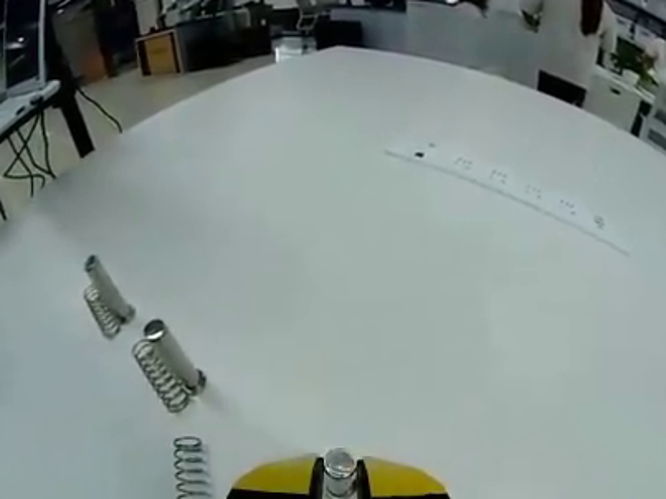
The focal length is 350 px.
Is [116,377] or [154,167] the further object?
[154,167]

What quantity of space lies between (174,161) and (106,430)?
33.3 centimetres

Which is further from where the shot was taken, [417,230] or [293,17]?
[293,17]

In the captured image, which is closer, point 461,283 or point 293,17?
point 461,283

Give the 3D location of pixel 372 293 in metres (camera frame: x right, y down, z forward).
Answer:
(0.027, 0.030, 0.236)

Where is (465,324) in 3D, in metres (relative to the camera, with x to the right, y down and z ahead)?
(0.087, 0.047, 0.215)

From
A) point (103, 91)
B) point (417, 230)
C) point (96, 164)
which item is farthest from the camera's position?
point (103, 91)

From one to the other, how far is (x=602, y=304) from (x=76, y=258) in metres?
0.48

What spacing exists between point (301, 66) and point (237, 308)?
27.12 inches

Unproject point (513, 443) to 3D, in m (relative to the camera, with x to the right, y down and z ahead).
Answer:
(0.102, 0.104, 0.153)

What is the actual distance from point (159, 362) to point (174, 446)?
0.193 feet

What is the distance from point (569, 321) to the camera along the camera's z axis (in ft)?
0.70

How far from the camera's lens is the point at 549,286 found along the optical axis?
0.784ft

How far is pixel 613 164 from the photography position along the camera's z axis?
440mm

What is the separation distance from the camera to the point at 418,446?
0.16 meters

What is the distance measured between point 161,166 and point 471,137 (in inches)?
15.88

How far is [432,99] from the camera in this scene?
0.55 meters

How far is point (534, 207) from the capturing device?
0.32 metres

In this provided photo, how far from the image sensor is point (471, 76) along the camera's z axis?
0.73m

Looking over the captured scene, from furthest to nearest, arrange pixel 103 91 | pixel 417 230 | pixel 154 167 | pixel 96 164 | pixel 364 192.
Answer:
pixel 103 91 > pixel 96 164 > pixel 154 167 > pixel 364 192 > pixel 417 230

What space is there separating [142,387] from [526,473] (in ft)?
0.77

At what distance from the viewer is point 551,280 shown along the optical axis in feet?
0.80

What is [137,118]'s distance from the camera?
2.89m
